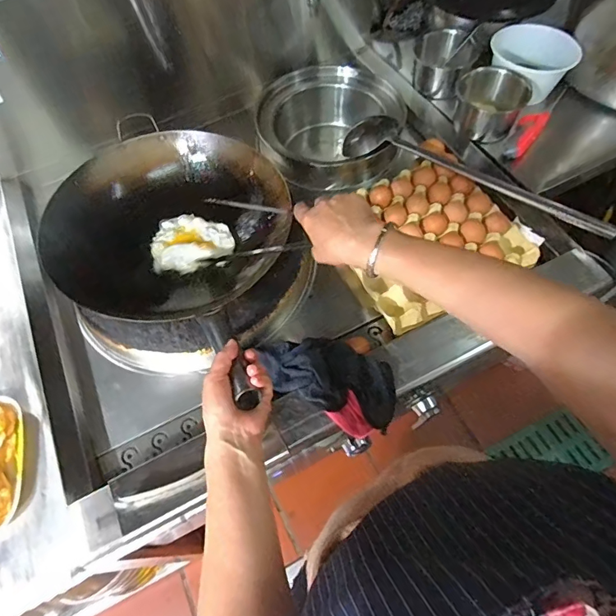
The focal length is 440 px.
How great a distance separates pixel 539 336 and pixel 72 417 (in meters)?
0.631

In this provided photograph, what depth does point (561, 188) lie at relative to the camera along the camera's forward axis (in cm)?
133.4

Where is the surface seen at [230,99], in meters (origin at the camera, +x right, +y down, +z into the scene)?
(-0.209, -0.555, 1.138)

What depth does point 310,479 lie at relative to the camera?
1315 millimetres

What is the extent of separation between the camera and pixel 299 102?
0.914 metres

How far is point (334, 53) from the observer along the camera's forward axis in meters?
1.224

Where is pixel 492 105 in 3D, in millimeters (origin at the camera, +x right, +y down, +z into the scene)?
(365, -403, 875)

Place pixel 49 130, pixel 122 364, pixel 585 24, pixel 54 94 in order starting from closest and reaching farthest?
1. pixel 122 364
2. pixel 585 24
3. pixel 49 130
4. pixel 54 94

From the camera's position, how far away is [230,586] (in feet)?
1.168

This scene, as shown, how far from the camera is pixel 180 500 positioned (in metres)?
0.591

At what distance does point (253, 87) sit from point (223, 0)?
197mm

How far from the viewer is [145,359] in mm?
732

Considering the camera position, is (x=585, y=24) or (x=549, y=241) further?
(x=585, y=24)

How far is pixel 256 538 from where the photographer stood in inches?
15.32

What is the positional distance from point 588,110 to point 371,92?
0.441 m

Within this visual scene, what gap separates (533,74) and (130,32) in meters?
0.947

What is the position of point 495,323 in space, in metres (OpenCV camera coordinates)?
(0.167, 0.014, 0.403)

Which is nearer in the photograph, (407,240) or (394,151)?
(407,240)

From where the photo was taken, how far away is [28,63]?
3.774ft

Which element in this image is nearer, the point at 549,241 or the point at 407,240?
the point at 407,240

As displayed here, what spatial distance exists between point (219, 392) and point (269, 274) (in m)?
0.285

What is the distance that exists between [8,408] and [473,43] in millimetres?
1126

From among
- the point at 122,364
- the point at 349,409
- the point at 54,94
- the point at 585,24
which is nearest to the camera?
the point at 349,409
